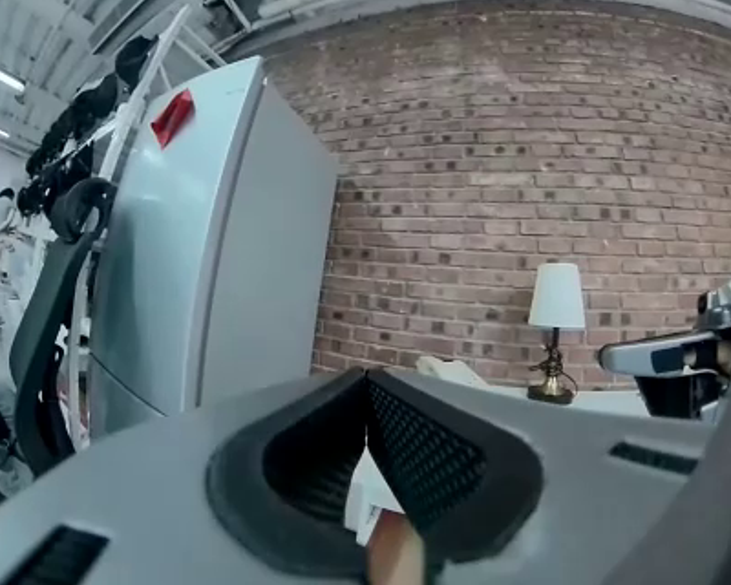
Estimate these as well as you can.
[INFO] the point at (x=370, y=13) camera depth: 1072 mm.
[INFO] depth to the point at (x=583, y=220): 767 mm.
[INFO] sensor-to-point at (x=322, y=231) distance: 943 mm.
